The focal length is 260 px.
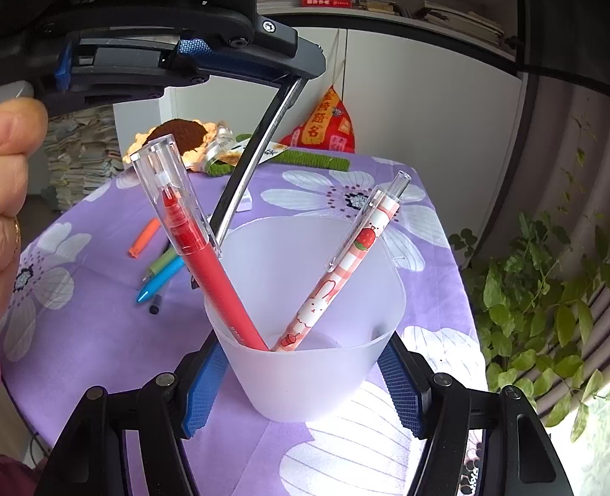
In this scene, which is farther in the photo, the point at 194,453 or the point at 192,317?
the point at 192,317

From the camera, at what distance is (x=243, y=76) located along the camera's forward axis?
0.094m

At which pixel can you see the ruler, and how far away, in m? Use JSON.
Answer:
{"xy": [255, 156], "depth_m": 0.093}

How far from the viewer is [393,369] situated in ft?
0.295

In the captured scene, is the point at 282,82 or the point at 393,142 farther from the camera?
the point at 393,142

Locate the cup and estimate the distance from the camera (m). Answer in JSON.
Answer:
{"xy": [305, 386], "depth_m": 0.088}

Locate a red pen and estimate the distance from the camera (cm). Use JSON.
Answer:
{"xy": [204, 249], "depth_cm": 7.3}

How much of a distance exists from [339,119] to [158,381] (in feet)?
1.927

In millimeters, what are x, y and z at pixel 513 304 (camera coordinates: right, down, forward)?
(392, 100, 367)

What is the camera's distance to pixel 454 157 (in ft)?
2.074

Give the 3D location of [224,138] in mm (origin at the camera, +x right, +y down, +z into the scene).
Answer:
(-126, -174, 376)

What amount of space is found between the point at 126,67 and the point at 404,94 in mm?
682

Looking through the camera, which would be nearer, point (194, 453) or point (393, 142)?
point (194, 453)

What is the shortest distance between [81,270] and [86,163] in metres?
1.140

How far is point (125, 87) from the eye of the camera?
0.082m

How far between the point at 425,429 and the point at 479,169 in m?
0.803

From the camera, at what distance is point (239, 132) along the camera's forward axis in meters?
0.707

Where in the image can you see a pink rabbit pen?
[339, 283]

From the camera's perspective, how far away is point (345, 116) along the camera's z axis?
0.545m

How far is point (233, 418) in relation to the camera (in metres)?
0.124

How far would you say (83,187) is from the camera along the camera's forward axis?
972 millimetres
